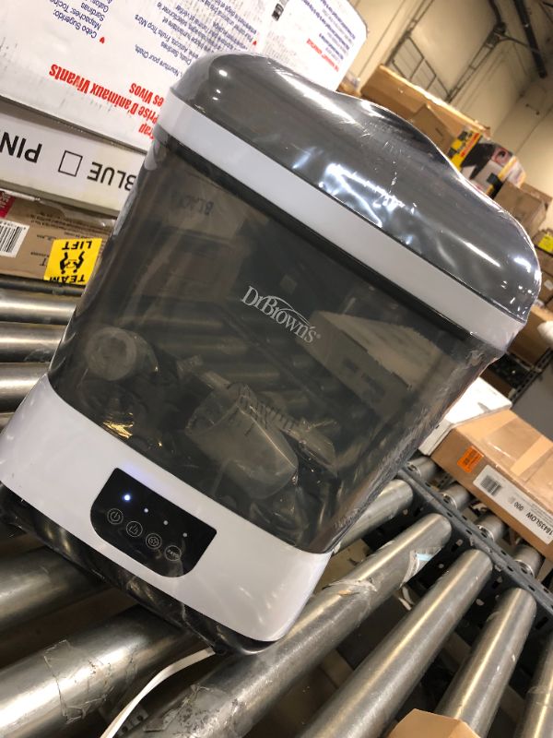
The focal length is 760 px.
In the real world, how wide is the yellow warning label at (72, 260)?
Options: 2.3 inches | 3.2 inches | 1.6 inches | 1.1 inches
Answer: 3.2 inches
Depth estimate for the metal roller at (380, 511), please.
Options: 16.8 inches | 33.6 inches
Answer: 33.6 inches
What is the length of the white plastic rim at its widest or tallest, whichever is longer?
Options: 11.4 inches | 7.3 inches
Answer: 11.4 inches
